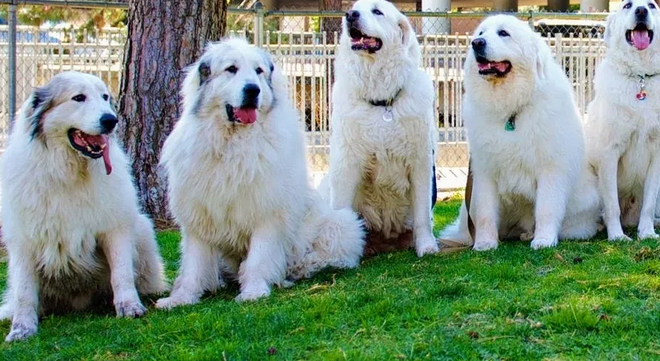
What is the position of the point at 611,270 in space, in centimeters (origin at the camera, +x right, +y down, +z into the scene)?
(162, 52, 517)

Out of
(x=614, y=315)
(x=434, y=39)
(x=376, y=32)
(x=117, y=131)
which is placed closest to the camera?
(x=614, y=315)

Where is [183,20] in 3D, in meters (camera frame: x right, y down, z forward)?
(-1.25, -1.36, 7.65)

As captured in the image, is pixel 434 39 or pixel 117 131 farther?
pixel 434 39

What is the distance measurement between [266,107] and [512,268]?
1.74 meters

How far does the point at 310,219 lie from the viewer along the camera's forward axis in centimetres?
583

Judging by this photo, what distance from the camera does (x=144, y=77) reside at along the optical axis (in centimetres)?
773

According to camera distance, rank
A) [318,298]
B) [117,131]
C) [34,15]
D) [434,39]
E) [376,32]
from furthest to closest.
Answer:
[34,15] → [434,39] → [117,131] → [376,32] → [318,298]

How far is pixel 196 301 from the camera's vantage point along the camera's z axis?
5.28m

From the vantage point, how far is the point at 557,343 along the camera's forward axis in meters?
3.78

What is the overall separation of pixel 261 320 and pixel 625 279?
77.6 inches

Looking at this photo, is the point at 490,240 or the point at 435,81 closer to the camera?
the point at 490,240

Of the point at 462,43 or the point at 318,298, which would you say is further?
the point at 462,43

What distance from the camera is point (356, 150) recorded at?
6.20 metres

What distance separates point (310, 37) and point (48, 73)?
3482mm

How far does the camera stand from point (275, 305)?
16.0 ft

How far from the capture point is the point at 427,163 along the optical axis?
6262 mm

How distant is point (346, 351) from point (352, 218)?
2.32 metres

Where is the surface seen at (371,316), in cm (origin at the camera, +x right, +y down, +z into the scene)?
(21, 67, 444)

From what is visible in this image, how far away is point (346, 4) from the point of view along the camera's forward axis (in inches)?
1407

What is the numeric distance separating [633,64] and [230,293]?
322 cm

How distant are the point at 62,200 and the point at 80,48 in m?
6.23

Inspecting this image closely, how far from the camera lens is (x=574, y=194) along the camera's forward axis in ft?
21.1
